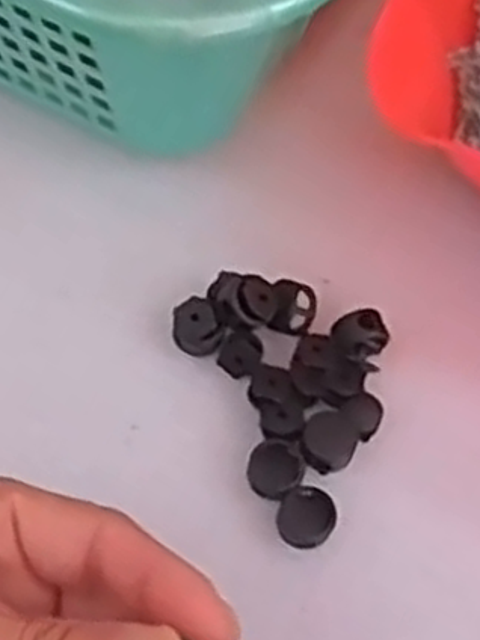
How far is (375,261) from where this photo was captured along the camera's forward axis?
0.378 metres

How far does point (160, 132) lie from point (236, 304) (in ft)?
0.213

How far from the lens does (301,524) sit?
316mm

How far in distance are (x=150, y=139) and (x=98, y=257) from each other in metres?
0.044

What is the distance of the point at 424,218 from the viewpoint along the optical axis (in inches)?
15.38

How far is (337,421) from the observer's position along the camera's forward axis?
1.079 ft

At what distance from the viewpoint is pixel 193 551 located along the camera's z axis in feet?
1.052

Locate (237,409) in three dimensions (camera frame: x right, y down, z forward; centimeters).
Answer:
(-0.1, 2.8, 33.6)

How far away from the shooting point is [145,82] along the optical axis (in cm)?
32.9

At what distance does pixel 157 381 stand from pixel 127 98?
0.296 feet

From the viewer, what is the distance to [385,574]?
0.318 m

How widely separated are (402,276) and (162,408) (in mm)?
100

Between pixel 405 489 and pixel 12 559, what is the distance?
129 mm

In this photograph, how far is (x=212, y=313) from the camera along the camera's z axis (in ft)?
1.112

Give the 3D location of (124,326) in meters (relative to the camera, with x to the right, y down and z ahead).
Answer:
(-0.038, 0.002, 0.346)

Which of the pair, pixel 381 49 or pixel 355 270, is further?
pixel 355 270

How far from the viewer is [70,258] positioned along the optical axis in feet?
1.179

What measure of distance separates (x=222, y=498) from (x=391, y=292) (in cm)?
9.7

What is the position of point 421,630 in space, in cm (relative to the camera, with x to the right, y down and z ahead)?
(5.2, 9.0, 31.0)
